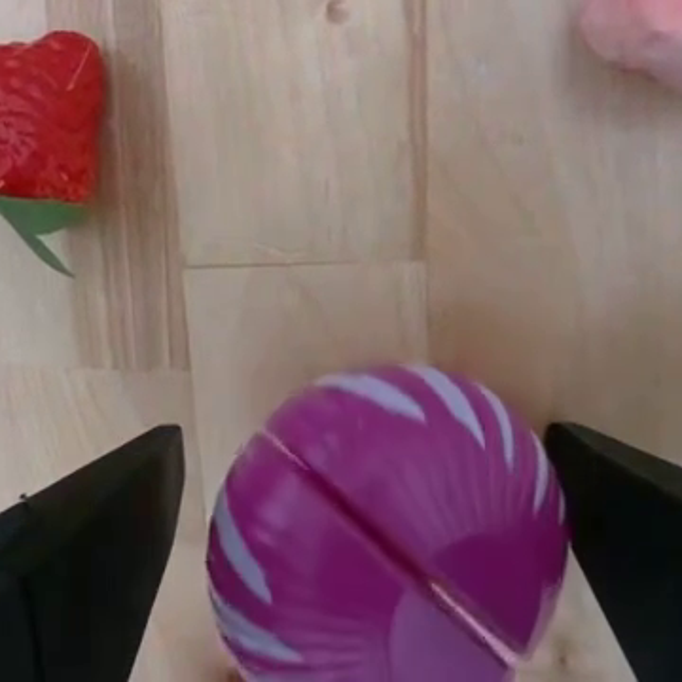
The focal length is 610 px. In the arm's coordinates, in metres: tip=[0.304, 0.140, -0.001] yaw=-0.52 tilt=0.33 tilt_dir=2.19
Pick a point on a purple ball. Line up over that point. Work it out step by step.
Purple ball: at (391, 516)
Where the gripper would land: (364, 448)
Offset right in the image ≈ 0.011 m
Offset up in the image ≈ 0.004 m
Image right, in the arm's axes = (cos(yaw), sin(yaw)) = (cos(-0.52), sin(-0.52)) = (0.868, -0.497)
Image up, in the arm's axes = (-sin(yaw), cos(yaw)) = (0.497, 0.868)
Move = offset right * image right + offset up * image up = 0.011 * (0.868, -0.497) + 0.004 * (0.497, 0.868) = (0.012, -0.002) m
New position = tip + move = (0.304, 0.140) + (0.012, -0.002) = (0.316, 0.138) m
Length of the move = sqrt(0.012^2 + (-0.002)^2) = 0.012 m
Lined up to begin with (within 0.02 m)? 0.012 < 0.02, so yes
